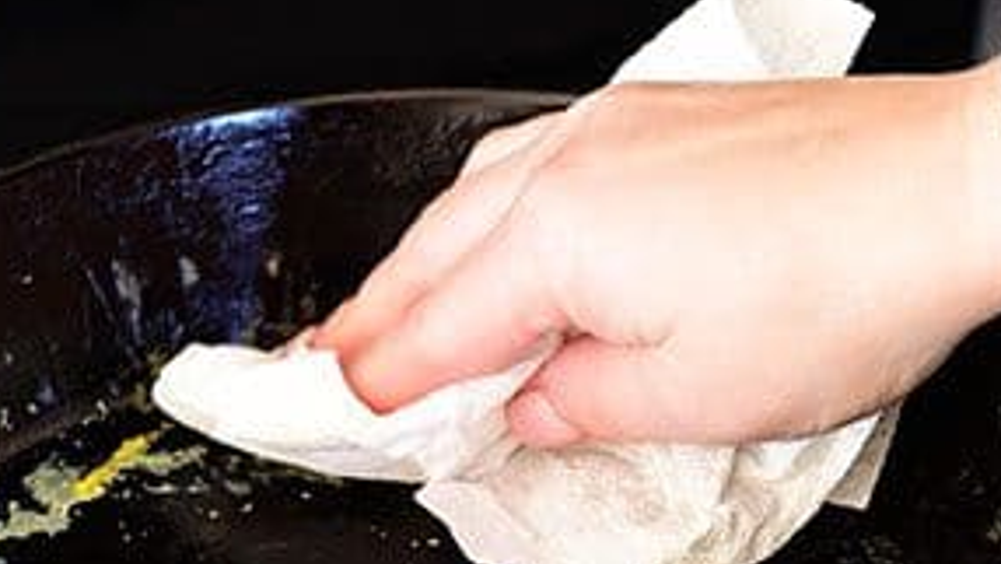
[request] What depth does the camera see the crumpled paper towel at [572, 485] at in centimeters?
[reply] 101.6
